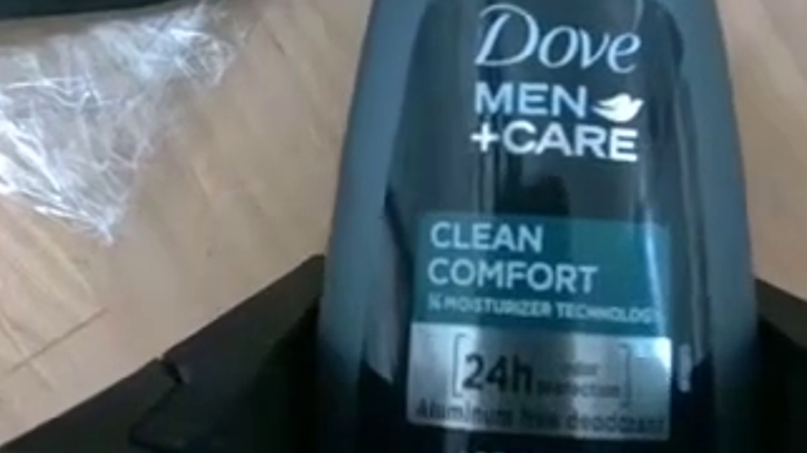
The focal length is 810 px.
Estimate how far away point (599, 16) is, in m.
0.076
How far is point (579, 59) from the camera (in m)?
0.075
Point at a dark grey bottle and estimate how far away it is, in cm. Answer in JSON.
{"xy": [539, 310], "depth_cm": 7.4}
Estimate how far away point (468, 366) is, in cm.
7.3
